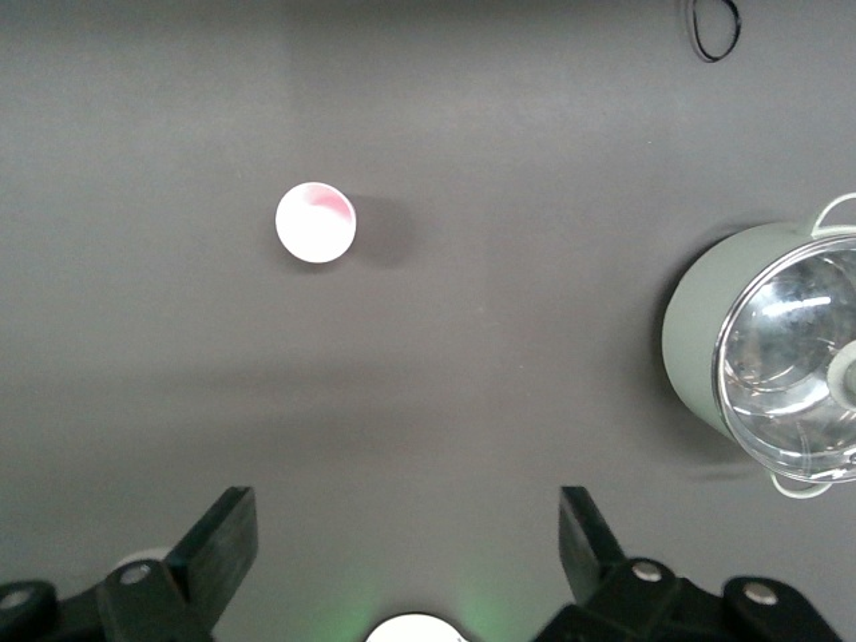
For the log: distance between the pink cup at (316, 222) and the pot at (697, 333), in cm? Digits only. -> 41.0
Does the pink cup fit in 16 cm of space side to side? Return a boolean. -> True
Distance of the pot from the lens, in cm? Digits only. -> 52.3
